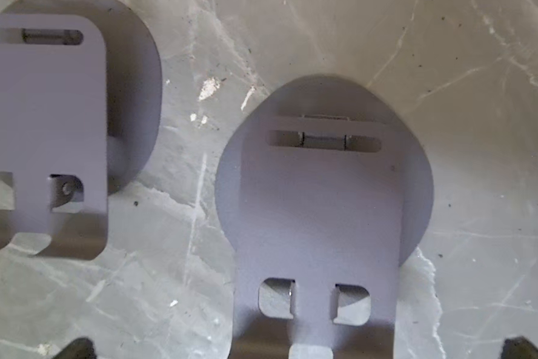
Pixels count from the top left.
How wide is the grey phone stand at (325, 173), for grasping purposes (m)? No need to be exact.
0.08 m.
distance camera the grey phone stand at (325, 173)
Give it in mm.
148 mm.
